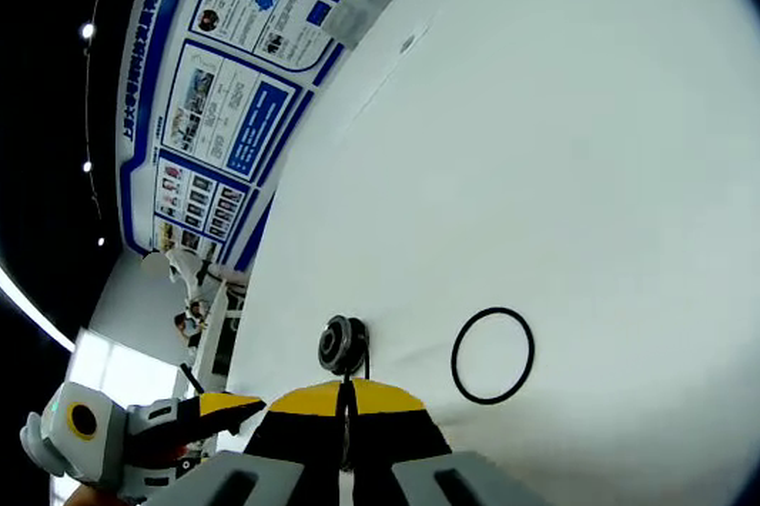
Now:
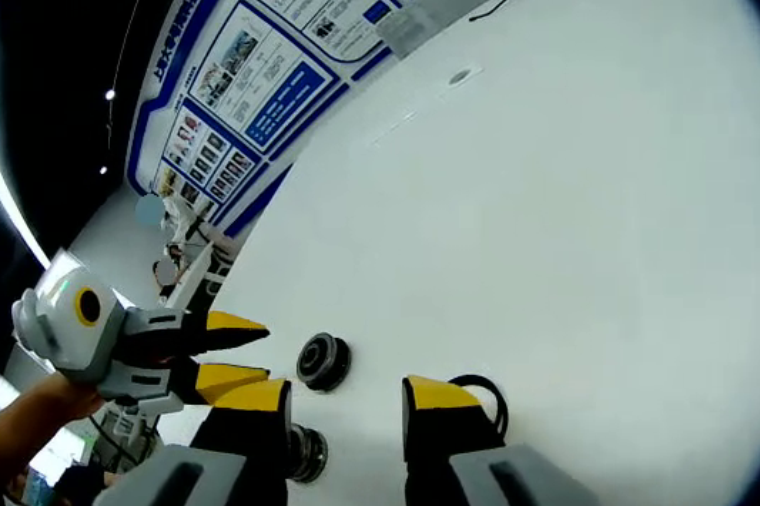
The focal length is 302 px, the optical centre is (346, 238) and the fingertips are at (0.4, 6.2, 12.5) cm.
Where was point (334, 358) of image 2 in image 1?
[350, 338]
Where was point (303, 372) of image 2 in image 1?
[324, 360]
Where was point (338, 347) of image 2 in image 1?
[352, 326]
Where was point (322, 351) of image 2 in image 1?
[338, 334]
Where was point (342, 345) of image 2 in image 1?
[357, 323]
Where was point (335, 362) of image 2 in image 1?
[352, 341]
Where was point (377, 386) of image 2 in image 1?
[399, 351]
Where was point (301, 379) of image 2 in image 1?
[325, 367]
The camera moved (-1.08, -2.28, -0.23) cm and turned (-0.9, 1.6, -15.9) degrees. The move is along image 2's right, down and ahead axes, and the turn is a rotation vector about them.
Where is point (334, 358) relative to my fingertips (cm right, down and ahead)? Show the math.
In image 1: (350, 338)
Lens distortion: too large to triangulate
Estimated depth ≈ 19.7 cm
Right of the camera ≈ -0.9 cm
Down from the camera ≈ 8.3 cm
From the fingertips = (right, down, depth) - fingertips = (-0.9, 8.3, 19.7) - (0.4, 6.2, 12.5) = (-1.3, 2.1, 7.2) cm
Would the fingertips close on that exact spot? no
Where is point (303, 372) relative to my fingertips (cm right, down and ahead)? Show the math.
In image 1: (324, 360)
Lens distortion: too large to triangulate
Estimated depth ≈ 20.8 cm
Right of the camera ≈ -3.3 cm
Down from the camera ≈ 10.0 cm
From the fingertips = (right, down, depth) - fingertips = (-3.3, 10.0, 20.8) - (0.4, 6.2, 12.5) = (-3.7, 3.8, 8.3) cm
Would the fingertips close on that exact spot? no
